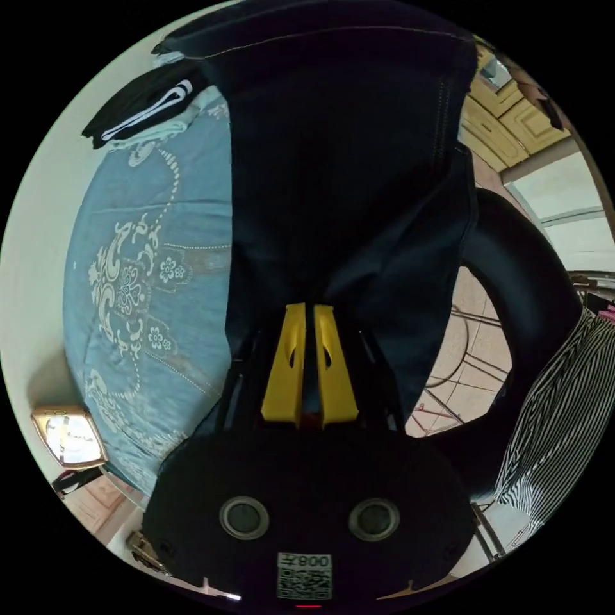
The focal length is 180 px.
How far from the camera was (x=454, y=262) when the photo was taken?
23.9 centimetres

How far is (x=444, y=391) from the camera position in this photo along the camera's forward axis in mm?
993

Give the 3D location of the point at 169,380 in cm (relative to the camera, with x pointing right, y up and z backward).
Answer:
(-28.7, -13.8, -28.1)

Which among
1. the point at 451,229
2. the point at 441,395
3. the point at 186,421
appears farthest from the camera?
the point at 441,395

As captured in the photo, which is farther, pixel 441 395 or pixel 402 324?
pixel 441 395

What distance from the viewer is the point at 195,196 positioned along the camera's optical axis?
240 millimetres

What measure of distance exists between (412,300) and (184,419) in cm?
50.0

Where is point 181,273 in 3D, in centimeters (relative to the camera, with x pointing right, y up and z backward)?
(-22.0, 6.5, -25.6)

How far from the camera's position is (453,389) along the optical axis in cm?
98.7

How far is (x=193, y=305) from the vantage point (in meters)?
0.261

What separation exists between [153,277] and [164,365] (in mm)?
172

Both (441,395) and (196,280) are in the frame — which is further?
(441,395)

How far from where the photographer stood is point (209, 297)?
258 mm

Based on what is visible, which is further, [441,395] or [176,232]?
[441,395]

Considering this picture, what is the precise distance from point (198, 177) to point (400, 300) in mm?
411

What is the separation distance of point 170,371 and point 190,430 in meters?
0.146

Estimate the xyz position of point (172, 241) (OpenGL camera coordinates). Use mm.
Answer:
(-249, 127, -250)

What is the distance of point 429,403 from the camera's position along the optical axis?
3.308 ft

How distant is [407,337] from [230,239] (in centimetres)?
31.3

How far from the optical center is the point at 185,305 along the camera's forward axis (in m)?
0.261

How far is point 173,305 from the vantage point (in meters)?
0.262

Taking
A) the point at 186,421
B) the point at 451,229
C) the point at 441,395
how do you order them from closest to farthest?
the point at 451,229, the point at 186,421, the point at 441,395

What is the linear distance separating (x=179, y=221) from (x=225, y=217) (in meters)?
0.099
